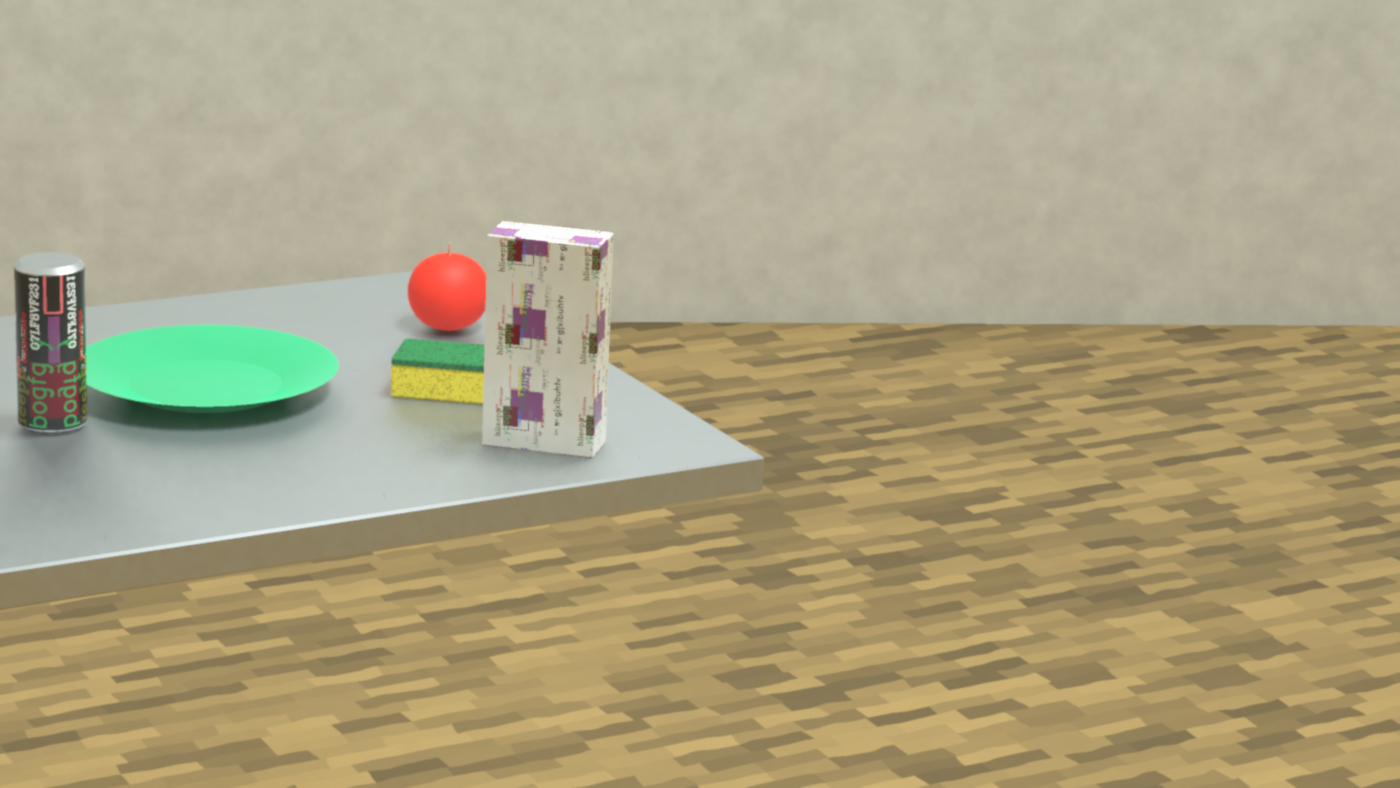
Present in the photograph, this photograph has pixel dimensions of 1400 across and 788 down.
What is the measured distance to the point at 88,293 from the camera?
513.1 centimetres

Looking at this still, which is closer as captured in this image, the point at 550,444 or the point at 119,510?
the point at 119,510

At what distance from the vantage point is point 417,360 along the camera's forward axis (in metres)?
2.575

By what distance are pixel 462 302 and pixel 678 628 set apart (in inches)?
53.63

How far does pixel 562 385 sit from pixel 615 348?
266.7cm

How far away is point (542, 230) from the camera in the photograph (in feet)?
8.039

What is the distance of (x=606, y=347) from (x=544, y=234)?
0.103 metres

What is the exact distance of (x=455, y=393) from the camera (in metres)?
2.579

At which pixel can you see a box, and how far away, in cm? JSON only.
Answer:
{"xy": [547, 339], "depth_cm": 244.8}

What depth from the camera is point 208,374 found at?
2609 millimetres

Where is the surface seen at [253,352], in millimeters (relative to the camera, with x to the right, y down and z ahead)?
(-371, -35, 2653)

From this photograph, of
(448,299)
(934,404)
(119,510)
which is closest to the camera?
(119,510)

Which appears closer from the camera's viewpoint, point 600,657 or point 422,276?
point 422,276

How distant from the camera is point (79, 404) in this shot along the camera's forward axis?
2.467 m

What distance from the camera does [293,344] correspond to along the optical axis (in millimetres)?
2654

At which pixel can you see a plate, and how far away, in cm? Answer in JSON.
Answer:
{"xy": [207, 367], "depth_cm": 262.6}

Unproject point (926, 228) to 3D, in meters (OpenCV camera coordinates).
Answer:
(0.375, -0.274, 5.277)

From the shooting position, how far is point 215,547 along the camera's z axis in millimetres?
2275

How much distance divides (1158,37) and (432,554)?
1684 millimetres
